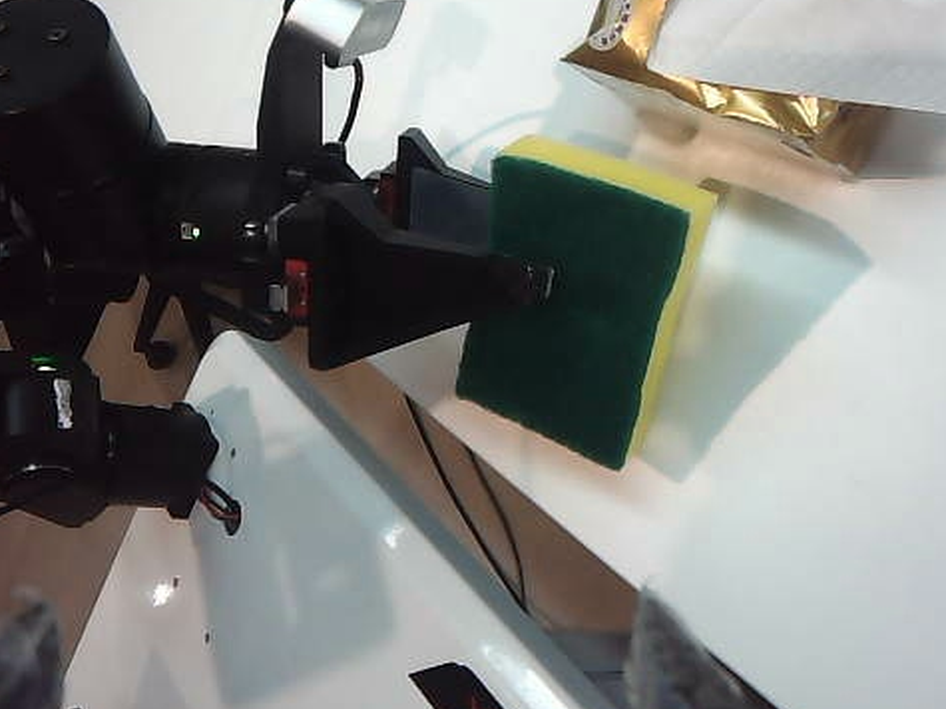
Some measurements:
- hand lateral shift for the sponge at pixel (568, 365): right 2.1 inches
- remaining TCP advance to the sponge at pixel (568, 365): 7.9 inches
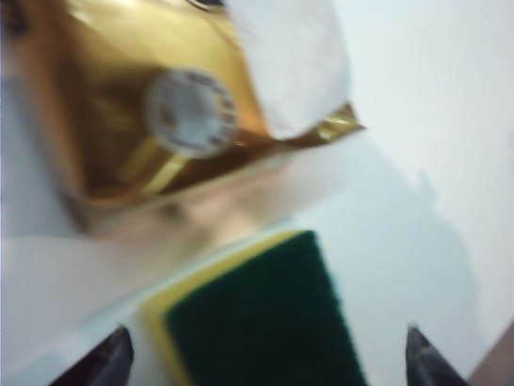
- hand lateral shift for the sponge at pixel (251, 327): left 0.4 inches
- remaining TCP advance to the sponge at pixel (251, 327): 1.6 inches
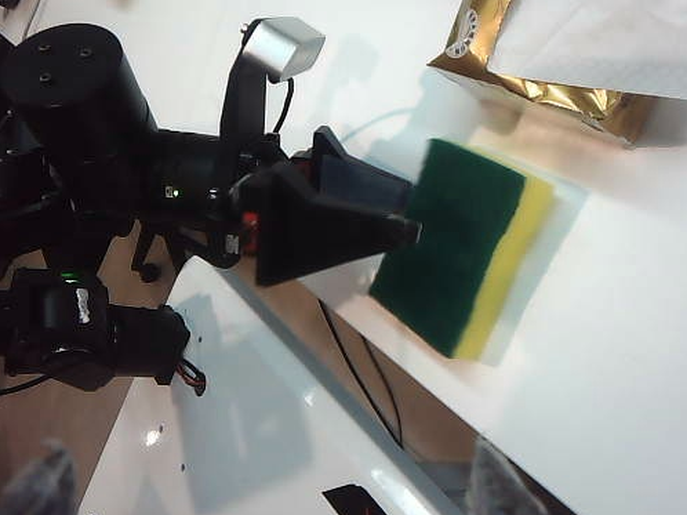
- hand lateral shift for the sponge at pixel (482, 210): right 3.2 inches
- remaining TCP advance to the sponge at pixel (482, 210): 8.4 inches
